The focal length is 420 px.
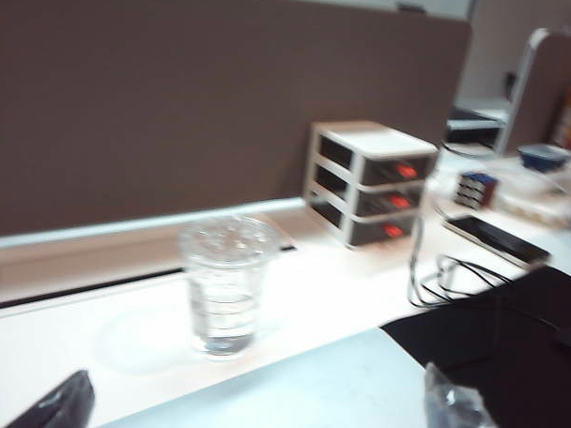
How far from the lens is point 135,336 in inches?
17.29

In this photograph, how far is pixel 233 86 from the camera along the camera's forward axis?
612 millimetres

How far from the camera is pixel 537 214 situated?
2.593 ft

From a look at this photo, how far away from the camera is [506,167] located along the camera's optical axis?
0.85 metres

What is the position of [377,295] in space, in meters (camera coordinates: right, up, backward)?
(0.117, -0.104, -0.542)

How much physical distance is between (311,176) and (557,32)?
0.64 metres

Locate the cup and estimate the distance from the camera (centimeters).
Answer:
[224,282], 37.2 centimeters

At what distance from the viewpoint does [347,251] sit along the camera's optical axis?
25.25 inches

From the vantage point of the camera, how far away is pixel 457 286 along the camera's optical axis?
57.3 centimetres

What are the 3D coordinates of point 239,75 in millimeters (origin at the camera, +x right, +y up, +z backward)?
(-64, 197, -608)

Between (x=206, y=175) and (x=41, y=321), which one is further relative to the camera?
(x=206, y=175)

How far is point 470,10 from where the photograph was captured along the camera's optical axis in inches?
43.12

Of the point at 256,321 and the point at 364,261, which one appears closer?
the point at 256,321

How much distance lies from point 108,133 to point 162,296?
22.7 cm

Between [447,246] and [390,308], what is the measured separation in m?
0.22

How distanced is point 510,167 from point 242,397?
73.8 centimetres

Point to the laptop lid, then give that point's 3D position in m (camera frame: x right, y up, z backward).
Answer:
[300,391], at (0.013, -0.152, -0.365)

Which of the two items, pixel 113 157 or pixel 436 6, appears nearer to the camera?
pixel 113 157

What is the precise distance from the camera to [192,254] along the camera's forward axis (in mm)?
365
